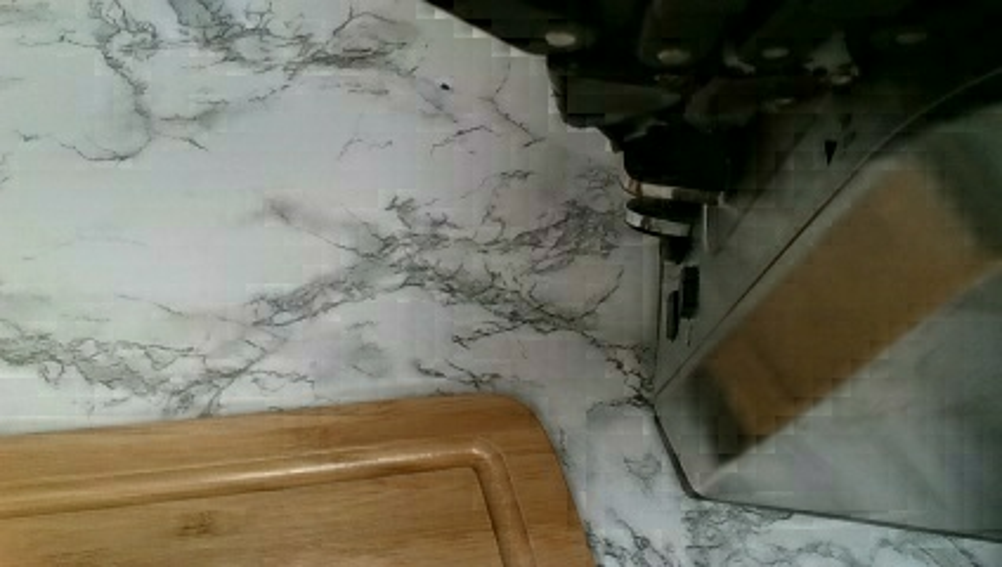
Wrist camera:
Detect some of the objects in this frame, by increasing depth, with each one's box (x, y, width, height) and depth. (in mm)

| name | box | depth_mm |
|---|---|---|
| shiny metal appliance | [655, 76, 347, 463] | 147 |
| wooden cutting board | [0, 397, 593, 170] | 222 |

